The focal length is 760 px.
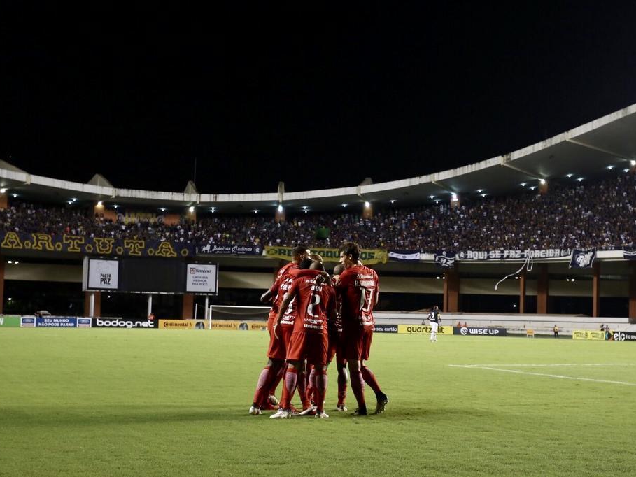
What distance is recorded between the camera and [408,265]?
71.7 m

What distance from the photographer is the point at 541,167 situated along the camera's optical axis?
61.4 meters

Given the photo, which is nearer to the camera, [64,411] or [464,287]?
[64,411]

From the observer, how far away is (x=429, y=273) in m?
73.5

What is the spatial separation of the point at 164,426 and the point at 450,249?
59.6 metres

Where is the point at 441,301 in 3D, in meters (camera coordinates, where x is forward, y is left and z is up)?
(75.51, -12.25, -6.20)

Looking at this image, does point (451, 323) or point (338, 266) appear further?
point (451, 323)

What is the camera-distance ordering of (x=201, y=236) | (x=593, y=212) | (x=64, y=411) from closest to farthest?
1. (x=64, y=411)
2. (x=593, y=212)
3. (x=201, y=236)

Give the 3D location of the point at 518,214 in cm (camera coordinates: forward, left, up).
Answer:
(6658, -1753, 211)

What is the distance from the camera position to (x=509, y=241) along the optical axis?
6351cm

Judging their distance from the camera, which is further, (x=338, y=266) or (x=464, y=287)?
(x=464, y=287)

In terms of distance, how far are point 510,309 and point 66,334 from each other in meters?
46.5

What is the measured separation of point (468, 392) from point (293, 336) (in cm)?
476

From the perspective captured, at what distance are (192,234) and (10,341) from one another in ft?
144

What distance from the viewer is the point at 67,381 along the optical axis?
14.0 m

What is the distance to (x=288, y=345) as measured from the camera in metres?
10.0

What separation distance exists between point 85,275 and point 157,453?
2245 inches

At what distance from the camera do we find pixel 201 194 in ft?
255

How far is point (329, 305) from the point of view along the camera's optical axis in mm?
10249

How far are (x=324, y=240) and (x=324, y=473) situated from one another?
66.3 meters

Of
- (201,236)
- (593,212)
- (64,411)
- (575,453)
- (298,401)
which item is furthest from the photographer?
(201,236)

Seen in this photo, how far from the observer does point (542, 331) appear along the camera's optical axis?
55719 mm

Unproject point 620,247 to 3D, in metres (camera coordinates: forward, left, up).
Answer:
(54.05, -21.45, -0.67)
